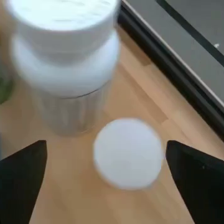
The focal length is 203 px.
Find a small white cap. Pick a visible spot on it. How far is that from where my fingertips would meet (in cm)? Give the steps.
Where the fingertips would meet: pixel (109, 147), depth ≈ 10.9 cm
Small white cap: pixel (127, 152), depth ≈ 12.8 cm
Ahead = object depth − fingertip depth = 12.8 − 10.9 = 1.9 cm
Right of the fingertips ≈ 1.3 cm
Down from the fingertips ≈ 0.7 cm
Total distance = √(ahead² + right² + down²) = √(1.9² + 1.3² + 0.7²) = 2.4 cm
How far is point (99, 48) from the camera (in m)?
0.11
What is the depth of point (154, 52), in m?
0.28
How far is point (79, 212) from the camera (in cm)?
18.0
